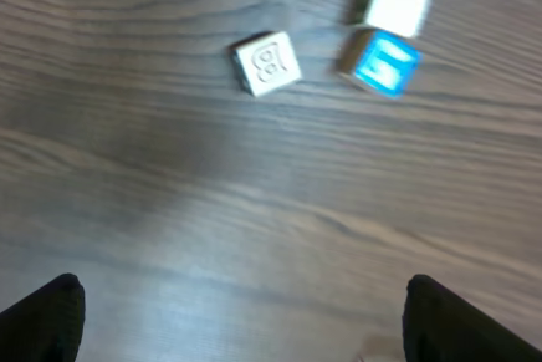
If the arms must not cross, with one working from the image's left and the other from its right, which object goes to the left arm, the small pale block at pixel (265, 59) or the lettered block at pixel (381, 61)? the small pale block
Which side of the lettered block at pixel (381, 61), left or right in the camera view, faces away from the small pale block at pixel (265, 59)? right
